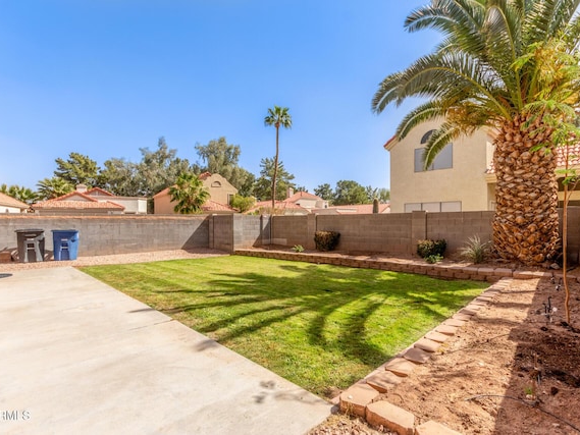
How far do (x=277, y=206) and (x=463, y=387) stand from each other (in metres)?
36.8

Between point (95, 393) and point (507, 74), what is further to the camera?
point (507, 74)

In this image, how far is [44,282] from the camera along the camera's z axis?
7.54m

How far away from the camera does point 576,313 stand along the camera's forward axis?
4497 millimetres

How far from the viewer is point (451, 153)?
1577 centimetres

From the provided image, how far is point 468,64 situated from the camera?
7900mm

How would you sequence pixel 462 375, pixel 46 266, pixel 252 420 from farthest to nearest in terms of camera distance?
pixel 46 266, pixel 462 375, pixel 252 420

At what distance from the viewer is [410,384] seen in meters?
2.69

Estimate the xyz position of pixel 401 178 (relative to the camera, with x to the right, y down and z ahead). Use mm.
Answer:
(6252, -2185, 17560)

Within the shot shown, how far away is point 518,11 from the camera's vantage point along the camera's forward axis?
7473 mm

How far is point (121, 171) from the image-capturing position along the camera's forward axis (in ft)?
160

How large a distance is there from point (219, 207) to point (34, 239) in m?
22.5

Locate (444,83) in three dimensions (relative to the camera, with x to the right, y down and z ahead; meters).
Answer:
(4.08, -3.55, 8.23)

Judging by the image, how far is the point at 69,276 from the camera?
842 centimetres

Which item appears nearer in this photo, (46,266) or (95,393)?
(95,393)

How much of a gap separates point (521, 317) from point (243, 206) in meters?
32.0

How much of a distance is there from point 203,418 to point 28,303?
17.6ft

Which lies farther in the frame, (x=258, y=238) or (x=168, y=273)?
(x=258, y=238)

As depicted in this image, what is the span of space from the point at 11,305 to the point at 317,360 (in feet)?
19.0

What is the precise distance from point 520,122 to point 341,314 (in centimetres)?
719

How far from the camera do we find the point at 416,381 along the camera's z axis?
2.75 metres

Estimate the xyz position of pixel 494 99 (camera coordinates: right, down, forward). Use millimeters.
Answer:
(5267, -3045, 8059)

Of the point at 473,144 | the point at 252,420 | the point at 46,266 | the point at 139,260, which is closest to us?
the point at 252,420
